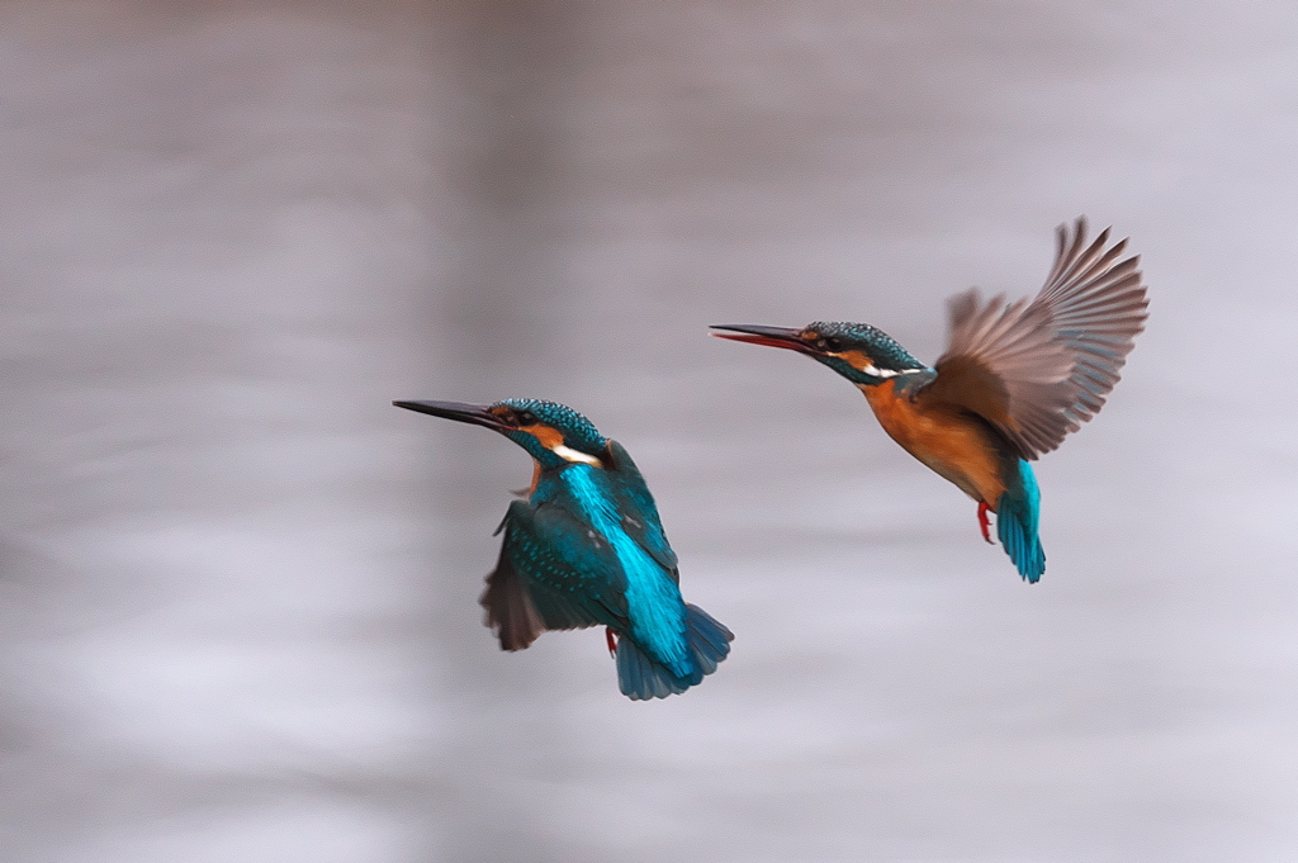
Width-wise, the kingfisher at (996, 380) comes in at 113 mm.
